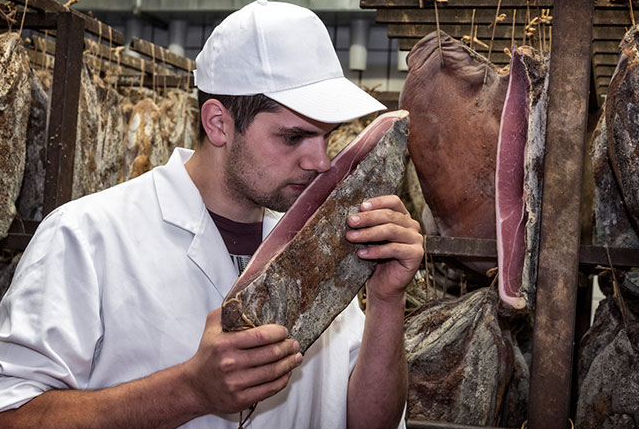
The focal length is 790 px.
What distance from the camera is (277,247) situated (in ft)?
6.60

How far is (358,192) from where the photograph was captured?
1973 mm

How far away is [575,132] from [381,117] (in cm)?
76

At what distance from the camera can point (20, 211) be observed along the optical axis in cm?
405

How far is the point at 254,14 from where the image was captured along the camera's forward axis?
6.85 feet

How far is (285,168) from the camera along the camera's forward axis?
206 cm

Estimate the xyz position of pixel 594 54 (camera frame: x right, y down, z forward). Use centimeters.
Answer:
(148, -86, 426)

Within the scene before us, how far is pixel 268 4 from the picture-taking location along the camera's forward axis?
216 centimetres

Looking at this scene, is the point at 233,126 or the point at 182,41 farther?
the point at 182,41

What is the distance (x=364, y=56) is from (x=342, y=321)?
23.1 ft

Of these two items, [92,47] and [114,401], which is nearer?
[114,401]

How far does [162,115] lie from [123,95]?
84 centimetres

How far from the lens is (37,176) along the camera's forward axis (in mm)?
4029

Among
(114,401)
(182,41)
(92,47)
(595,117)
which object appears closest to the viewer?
(114,401)

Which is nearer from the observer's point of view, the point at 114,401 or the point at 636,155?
the point at 114,401

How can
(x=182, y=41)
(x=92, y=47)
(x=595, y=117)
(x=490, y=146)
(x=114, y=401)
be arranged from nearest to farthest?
(x=114, y=401) < (x=490, y=146) < (x=595, y=117) < (x=92, y=47) < (x=182, y=41)

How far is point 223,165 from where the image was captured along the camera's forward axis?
7.28 ft

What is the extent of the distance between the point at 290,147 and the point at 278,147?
0.10ft

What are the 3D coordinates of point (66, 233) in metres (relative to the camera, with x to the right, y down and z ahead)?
(-0.65, 0.05, 2.01)

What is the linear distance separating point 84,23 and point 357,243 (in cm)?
227

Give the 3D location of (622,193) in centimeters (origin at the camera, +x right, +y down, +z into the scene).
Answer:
(106, -7, 277)

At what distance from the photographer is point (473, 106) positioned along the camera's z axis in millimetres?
3239

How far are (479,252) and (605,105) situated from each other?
700 millimetres
